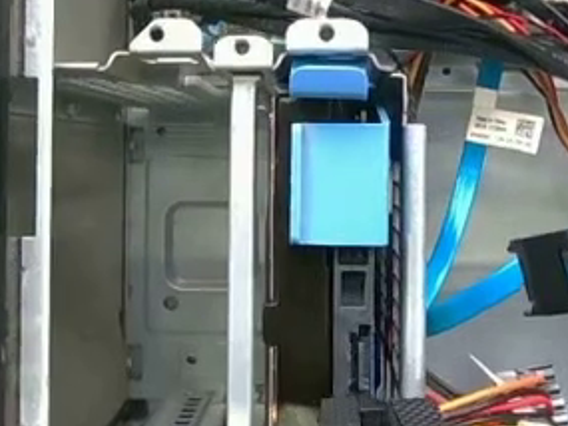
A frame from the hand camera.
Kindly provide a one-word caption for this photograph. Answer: Electronics
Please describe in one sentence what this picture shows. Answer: The picture shows the inside of a metal equipment chassis, with silver brackets, a bright blue rectangular part, flat blue cables and bundles of coloured wires.
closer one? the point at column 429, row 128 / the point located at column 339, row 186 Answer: The point located at column 339, row 186.
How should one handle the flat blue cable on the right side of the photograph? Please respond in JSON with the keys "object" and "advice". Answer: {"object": "flat blue cable", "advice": "Hold it by its connector rather than pulling on the cable, and avoid creasing or sharply bending it."}
